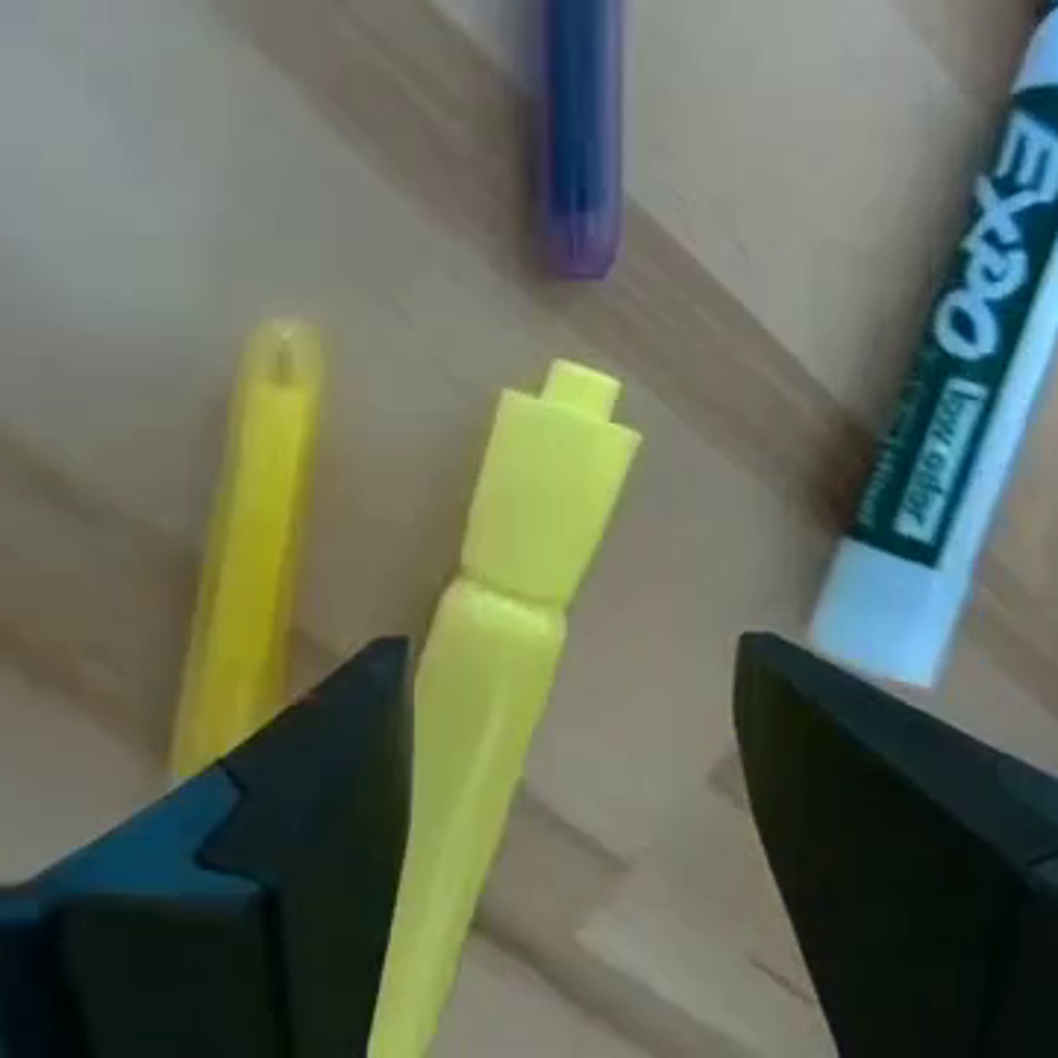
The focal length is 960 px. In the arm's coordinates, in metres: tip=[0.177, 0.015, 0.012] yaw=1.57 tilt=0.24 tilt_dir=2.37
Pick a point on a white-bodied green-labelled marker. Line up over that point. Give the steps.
White-bodied green-labelled marker: pixel (968, 371)
Going straight down, the gripper lands at: (551, 627)
Offset right in the image ≈ 0.061 m
Offset up in the image ≈ 0.034 m
Image right, in the arm's axes = (cos(yaw), sin(yaw)) = (cos(1.57), sin(1.57)) = (0.001, 1.000)
Image up, in the arm's axes = (-sin(yaw), cos(yaw)) = (-1.000, 0.001)
Move = offset right × image right + offset up × image up = 0.061 × (0.001, 1.000) + 0.034 × (-1.000, 0.001) = (-0.034, 0.061) m
Target = tip + move = (0.177, 0.015) + (-0.034, 0.061) = (0.143, 0.076) m
Length of the move = √((-0.034)² + 0.061²) = 0.070 m
Lined up to begin with (within 0.02 m)? 0.070 ≥ 0.02, so no
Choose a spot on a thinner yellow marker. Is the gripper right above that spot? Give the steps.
Thinner yellow marker: pixel (251, 545)
Going straight down, the gripper lands at: (551, 627)
Offset right in the image ≈ -0.039 m
Offset up in the image ≈ 0.012 m
Image right, in the arm's axes = (cos(yaw), sin(yaw)) = (cos(1.57), sin(1.57)) = (0.001, 1.000)
Image up, in the arm's axes = (-sin(yaw), cos(yaw)) = (-1.000, 0.001)
Move = offset right × image right + offset up × image up = -0.039 × (0.001, 1.000) + 0.012 × (-1.000, 0.001) = (-0.012, -0.039) m
Target = tip + move = (0.177, 0.015) + (-0.012, -0.039) = (0.165, -0.024) m
Length of the move = √((-0.012)² + (-0.039)²) = 0.041 m
Lined up (within 0.02 m)? 0.041 ≥ 0.02, so no
